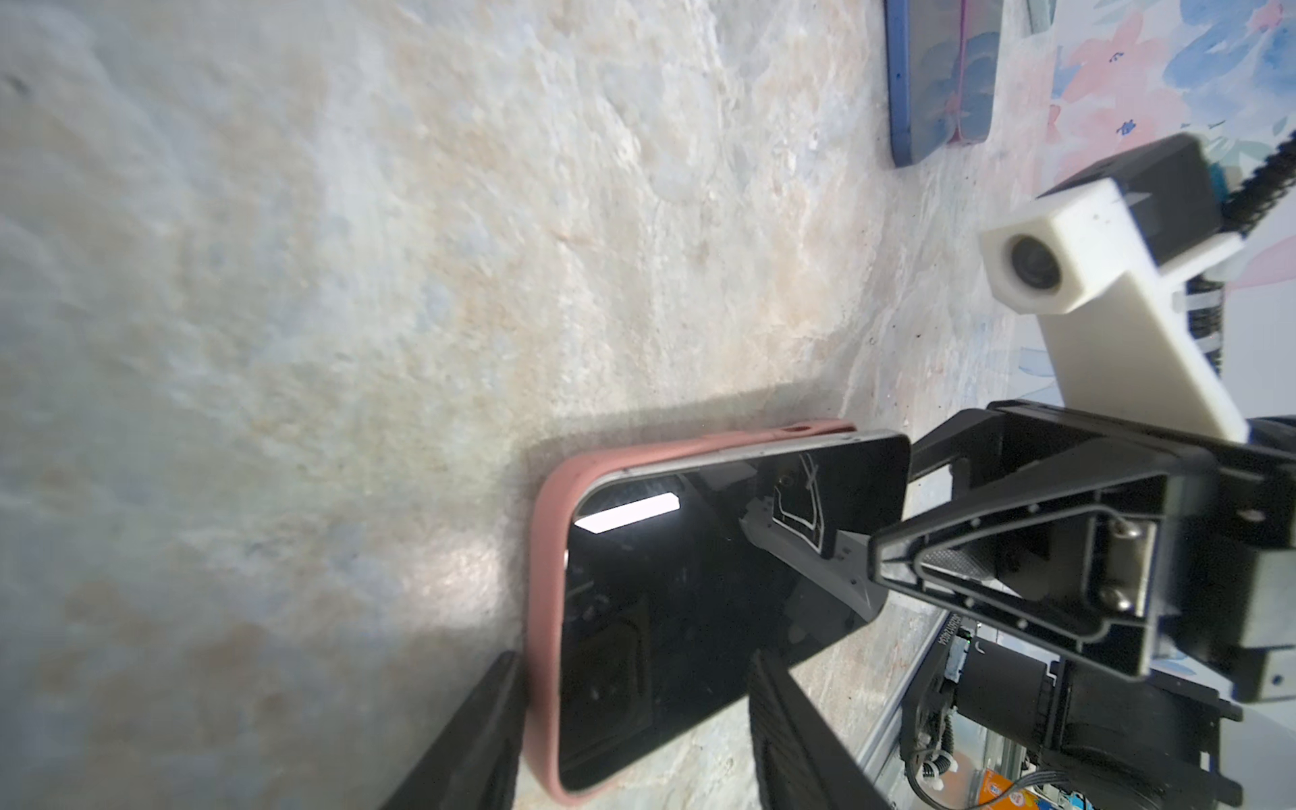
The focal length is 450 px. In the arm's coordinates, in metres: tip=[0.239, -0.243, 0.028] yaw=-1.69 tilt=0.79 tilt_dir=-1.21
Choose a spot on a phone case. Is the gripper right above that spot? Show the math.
Phone case: at (543, 560)
Where the gripper would land: (609, 660)
Gap right in the image ~ -0.013 m
Gap up in the image ~ 0.025 m
Image right, in the arm's axes = (cos(yaw), sin(yaw)) = (cos(-1.69), sin(-1.69)) = (-0.119, -0.993)
Image up, in the arm's axes = (-sin(yaw), cos(yaw)) = (0.993, -0.119)
Move = gap right * image right + gap up * image up = -0.013 * (-0.119, -0.993) + 0.025 * (0.993, -0.119) = (0.026, 0.010) m
Goal = tip + move = (0.239, -0.243) + (0.026, 0.010) = (0.265, -0.233) m
Distance to move = sqrt(0.026**2 + 0.010**2) = 0.028 m
Lined up (within 0.02 m)? 0.028 >= 0.02, so no
